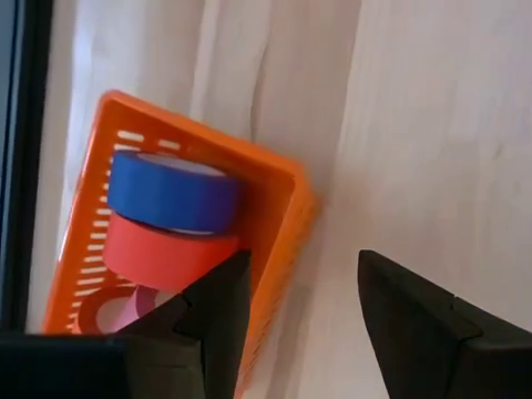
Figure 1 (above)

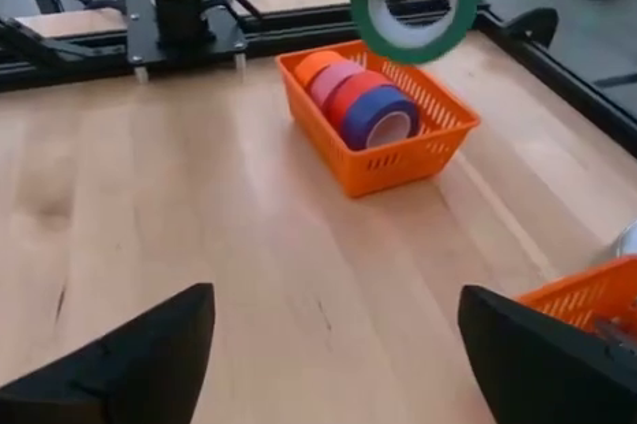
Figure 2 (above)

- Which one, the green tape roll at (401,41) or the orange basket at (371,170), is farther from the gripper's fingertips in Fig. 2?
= orange basket
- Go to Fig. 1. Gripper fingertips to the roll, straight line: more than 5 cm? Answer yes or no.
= yes
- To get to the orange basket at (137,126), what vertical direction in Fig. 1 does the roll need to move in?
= up
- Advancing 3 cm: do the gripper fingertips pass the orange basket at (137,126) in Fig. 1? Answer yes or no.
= no
